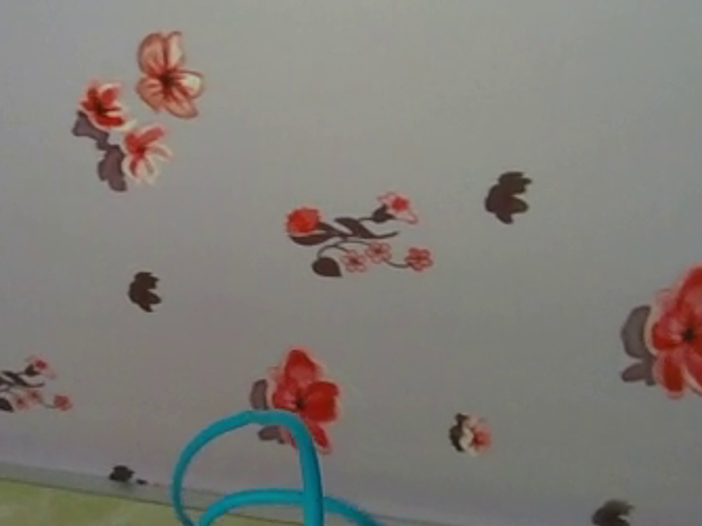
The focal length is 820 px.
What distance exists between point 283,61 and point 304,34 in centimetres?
2.7

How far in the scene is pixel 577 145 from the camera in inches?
23.32

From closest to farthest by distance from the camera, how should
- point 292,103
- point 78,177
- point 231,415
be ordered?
1. point 292,103
2. point 78,177
3. point 231,415

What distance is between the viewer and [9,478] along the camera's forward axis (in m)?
0.841

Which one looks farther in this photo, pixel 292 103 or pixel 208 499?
pixel 208 499

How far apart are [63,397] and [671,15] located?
644mm

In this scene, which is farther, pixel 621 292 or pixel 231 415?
pixel 231 415

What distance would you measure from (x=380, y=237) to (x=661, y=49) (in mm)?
243

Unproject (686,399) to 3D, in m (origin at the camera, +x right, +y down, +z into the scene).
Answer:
(0.267, 0.109, 0.669)

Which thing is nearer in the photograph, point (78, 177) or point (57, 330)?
point (78, 177)

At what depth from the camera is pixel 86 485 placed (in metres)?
0.843

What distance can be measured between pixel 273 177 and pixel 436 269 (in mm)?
150

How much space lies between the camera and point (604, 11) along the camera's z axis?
548 mm

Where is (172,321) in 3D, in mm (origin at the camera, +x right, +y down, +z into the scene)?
(-164, 54, 742)

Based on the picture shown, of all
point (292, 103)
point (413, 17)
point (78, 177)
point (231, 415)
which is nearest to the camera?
point (413, 17)

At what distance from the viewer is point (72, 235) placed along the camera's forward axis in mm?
721

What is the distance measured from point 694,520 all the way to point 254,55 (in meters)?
0.541

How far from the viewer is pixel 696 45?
0.546m

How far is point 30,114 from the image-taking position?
0.672 m

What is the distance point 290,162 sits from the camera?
64.4cm

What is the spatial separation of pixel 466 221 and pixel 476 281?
54 millimetres

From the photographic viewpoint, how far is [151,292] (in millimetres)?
731

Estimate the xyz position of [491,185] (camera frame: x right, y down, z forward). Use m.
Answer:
(0.104, -0.058, 0.620)
